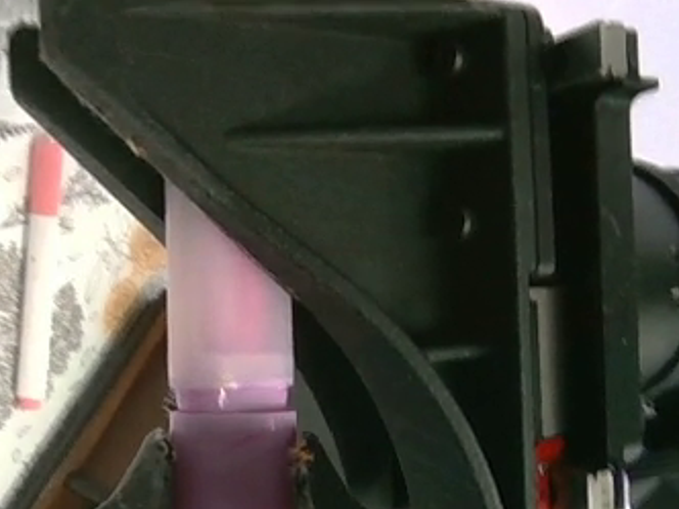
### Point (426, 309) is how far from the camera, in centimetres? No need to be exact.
Point (426, 309) sits about 15 cm away.

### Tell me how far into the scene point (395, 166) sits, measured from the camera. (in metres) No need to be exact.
I'd say 0.15 m.

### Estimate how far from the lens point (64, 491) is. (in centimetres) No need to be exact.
Maybe 37 cm.

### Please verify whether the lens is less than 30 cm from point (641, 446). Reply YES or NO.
YES

